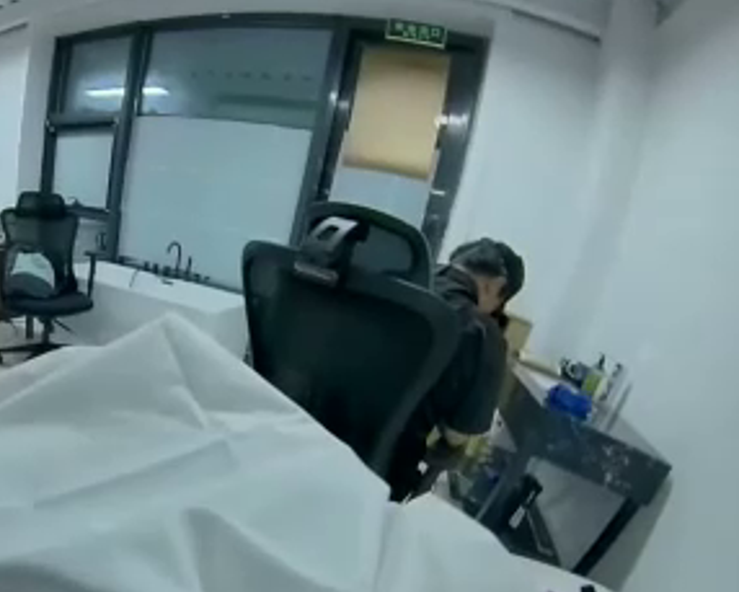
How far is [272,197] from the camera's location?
9.395 ft

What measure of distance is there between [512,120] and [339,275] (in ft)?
6.928

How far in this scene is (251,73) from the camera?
111.33 inches

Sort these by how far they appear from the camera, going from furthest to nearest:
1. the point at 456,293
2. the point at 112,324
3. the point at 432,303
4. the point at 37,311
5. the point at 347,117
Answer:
the point at 347,117 > the point at 112,324 > the point at 37,311 > the point at 456,293 > the point at 432,303

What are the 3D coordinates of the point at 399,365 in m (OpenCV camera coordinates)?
(0.058, 0.126, 0.756)

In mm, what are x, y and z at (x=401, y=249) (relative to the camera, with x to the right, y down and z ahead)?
(61, -87, 801)

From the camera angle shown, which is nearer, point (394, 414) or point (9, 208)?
point (394, 414)

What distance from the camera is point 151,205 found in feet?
9.671

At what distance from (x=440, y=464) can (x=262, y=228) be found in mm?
2279

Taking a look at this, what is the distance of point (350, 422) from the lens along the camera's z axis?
854 millimetres

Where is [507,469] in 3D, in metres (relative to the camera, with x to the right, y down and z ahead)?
(0.456, 0.498, 1.197)

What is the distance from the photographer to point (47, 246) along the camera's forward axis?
1961 millimetres

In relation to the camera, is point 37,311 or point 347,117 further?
point 347,117

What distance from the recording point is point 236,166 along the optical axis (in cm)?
287.1

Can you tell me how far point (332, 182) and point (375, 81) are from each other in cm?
74.9

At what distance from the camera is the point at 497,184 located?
2.422m

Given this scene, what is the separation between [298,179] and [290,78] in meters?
0.741

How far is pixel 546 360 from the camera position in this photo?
2.166 m

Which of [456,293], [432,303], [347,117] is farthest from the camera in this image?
[347,117]

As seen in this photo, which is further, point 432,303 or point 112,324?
point 112,324

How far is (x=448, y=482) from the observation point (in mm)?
1793

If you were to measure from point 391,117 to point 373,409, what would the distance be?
95.75 inches

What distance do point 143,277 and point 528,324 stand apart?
2.535 metres
